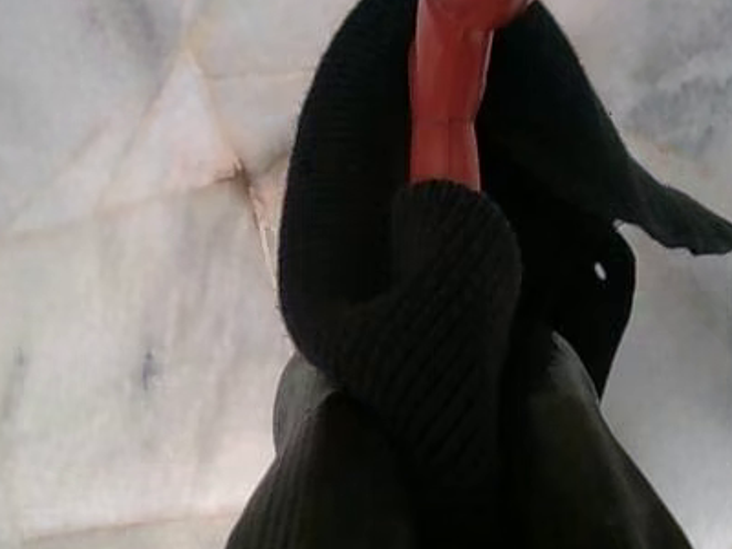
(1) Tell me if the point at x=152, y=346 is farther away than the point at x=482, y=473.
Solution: yes
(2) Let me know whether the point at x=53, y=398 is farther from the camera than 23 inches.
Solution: yes
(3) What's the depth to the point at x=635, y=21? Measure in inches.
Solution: 24.3 inches
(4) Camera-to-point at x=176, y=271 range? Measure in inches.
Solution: 28.6 inches
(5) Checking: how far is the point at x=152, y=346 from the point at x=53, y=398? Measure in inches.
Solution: 5.2 inches
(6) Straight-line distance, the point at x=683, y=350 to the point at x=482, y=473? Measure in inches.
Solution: 24.3 inches
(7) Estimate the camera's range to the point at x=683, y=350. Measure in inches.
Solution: 24.4 inches
